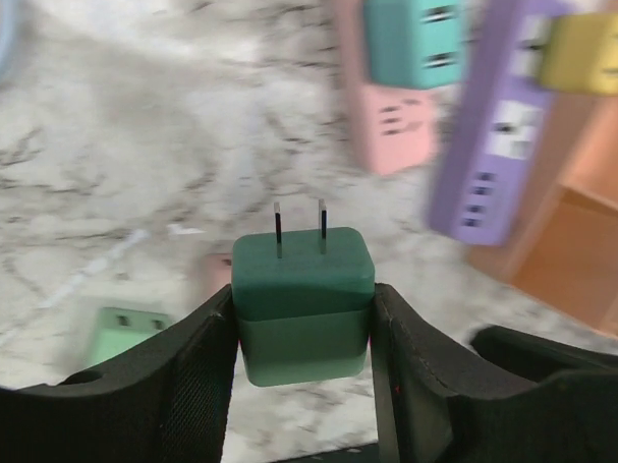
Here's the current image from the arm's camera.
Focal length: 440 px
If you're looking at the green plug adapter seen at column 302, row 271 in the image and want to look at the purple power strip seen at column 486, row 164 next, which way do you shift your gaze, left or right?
Right.
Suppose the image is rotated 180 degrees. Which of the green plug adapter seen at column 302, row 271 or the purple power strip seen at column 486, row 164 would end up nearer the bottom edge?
The purple power strip.
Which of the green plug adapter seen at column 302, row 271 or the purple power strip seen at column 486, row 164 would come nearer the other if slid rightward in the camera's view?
The green plug adapter.
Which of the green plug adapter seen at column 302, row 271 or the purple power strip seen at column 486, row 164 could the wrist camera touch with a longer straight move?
The purple power strip.
